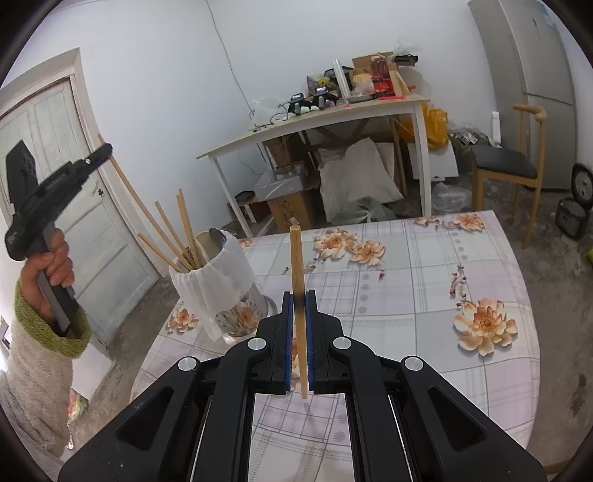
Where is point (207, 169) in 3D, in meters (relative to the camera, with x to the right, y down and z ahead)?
(-0.829, -0.640, 1.787)

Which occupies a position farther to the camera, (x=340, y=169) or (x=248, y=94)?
(x=248, y=94)

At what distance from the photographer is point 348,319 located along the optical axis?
0.34 m

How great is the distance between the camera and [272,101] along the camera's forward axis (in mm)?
1268

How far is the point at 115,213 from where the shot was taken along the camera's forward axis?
1.27 m

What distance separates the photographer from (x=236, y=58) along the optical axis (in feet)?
5.90

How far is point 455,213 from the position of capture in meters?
1.18

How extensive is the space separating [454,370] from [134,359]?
152.1 centimetres

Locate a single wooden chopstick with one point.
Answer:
[296, 255]

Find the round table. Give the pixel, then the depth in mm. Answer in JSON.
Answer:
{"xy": [426, 267], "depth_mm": 364}

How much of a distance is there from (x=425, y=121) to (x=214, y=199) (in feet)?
6.13

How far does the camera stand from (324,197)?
4.611 feet

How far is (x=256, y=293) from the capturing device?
36.0 cm

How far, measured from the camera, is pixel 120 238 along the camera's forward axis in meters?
1.32

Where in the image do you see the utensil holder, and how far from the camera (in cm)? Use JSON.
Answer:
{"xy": [219, 281], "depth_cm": 28.8}

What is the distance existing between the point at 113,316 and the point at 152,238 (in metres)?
0.71

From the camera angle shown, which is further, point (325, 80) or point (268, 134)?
point (325, 80)

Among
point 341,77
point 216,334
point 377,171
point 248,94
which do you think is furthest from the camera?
point 248,94

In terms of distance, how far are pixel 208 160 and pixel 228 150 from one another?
85.5 cm

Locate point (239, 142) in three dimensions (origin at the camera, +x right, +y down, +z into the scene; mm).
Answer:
(-318, -504, 1022)
